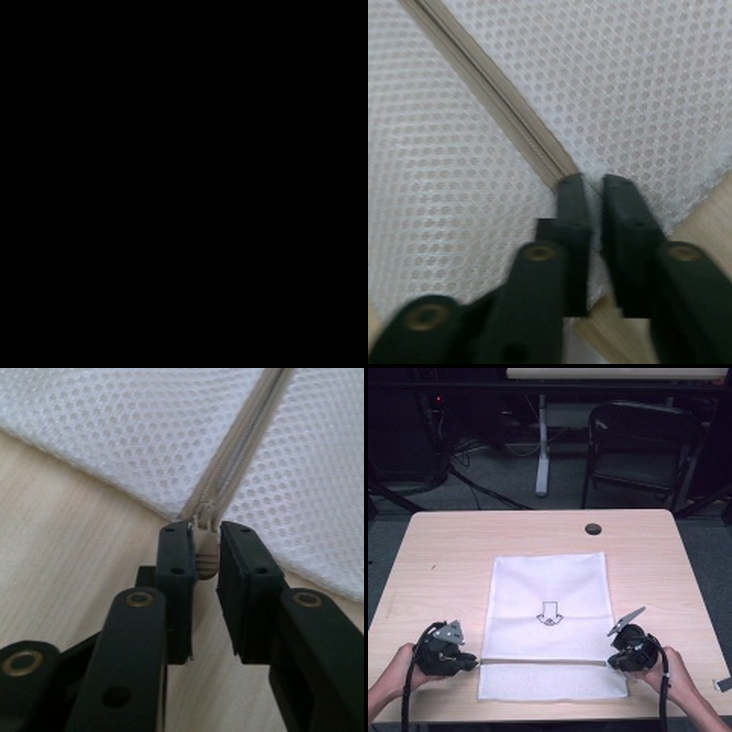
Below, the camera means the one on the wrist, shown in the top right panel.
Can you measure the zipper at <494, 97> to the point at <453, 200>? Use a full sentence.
The vector from the zipper at <494, 97> to the point at <453, 200> has a length of 35 millimetres.
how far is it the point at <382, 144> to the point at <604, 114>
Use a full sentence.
Between the point at <382, 144> and the point at <604, 114>, the distance is 72 millimetres.
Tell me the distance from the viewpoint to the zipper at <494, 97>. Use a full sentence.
In camera coordinates, the zipper at <494, 97> has a depth of 105 millimetres.
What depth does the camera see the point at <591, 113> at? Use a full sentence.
The scene depth at the point at <591, 113> is 98 millimetres.
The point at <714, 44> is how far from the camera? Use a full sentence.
The camera's distance to the point at <714, 44> comes out to 93 millimetres.
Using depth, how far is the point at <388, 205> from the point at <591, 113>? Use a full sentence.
The distance from the point at <388, 205> to the point at <591, 113> is 70 millimetres.
